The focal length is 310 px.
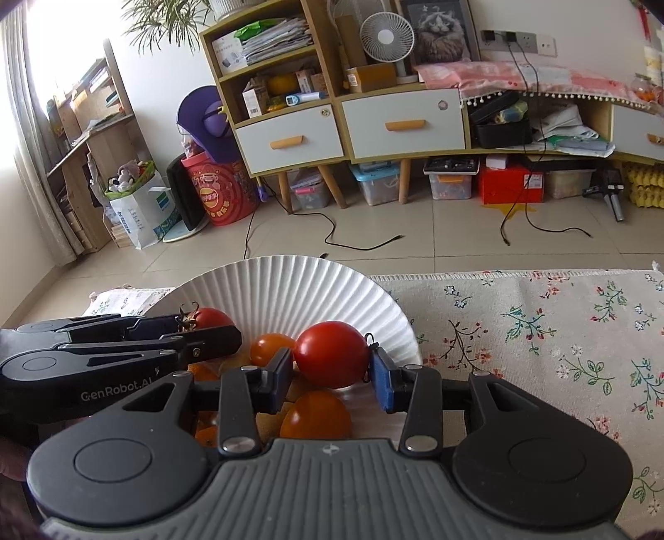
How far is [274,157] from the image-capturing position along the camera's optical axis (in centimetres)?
98.9

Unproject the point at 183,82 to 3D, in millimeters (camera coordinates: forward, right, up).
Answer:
(1058, -657, 900)

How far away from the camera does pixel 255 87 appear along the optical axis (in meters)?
0.880

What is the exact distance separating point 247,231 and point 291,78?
2.012 ft

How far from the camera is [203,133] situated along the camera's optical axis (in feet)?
3.332

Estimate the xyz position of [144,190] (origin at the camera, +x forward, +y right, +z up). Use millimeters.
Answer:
(1250, -890, 445)

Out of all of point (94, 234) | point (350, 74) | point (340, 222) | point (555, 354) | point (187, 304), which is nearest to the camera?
point (555, 354)

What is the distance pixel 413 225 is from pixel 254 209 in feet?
2.319

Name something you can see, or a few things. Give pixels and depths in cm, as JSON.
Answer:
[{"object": "smooth red tomato", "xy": [332, 353], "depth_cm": 12.7}, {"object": "bench", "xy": [539, 332], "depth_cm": 17.2}]

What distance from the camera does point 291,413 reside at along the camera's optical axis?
131 millimetres

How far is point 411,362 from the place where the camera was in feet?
0.491

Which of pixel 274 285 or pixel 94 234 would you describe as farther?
pixel 94 234

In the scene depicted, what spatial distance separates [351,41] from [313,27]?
0.160 meters

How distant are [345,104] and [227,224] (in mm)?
720

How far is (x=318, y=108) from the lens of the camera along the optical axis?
33.25 inches

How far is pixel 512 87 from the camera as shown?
2.076ft

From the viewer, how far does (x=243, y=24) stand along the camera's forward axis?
0.726 meters

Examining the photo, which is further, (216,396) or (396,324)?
(396,324)
